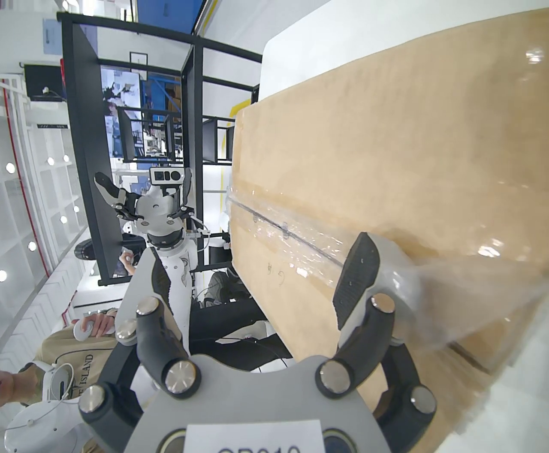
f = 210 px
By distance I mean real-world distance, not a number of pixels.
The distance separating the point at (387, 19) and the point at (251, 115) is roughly 214 mm.
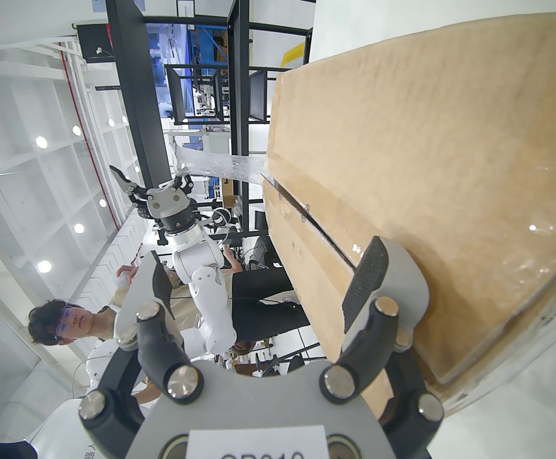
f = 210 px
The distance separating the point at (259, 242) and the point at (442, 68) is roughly 1548 mm.
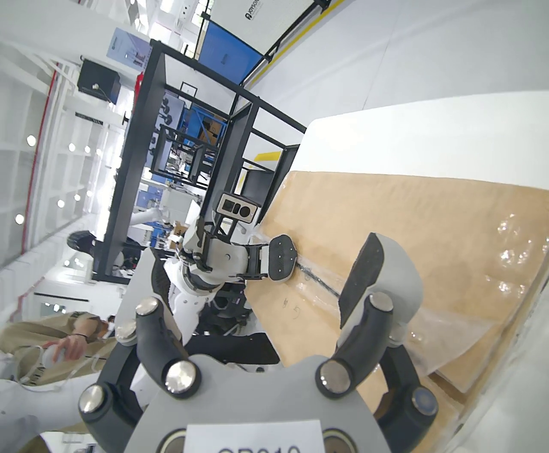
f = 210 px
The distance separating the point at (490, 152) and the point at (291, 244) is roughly 278 mm.
